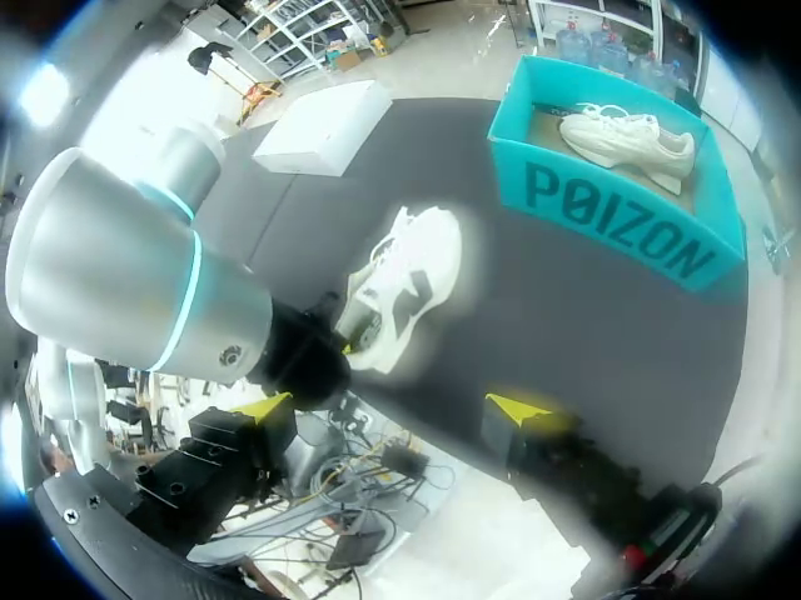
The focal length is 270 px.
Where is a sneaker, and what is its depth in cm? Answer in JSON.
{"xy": [409, 274], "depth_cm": 36.6}
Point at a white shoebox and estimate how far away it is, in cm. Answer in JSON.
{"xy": [321, 131], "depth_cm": 53.6}
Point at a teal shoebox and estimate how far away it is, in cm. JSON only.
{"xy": [546, 190], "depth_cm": 29.8}
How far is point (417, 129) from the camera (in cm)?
52.6
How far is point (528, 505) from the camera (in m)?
0.759
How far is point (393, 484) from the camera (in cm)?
95.3
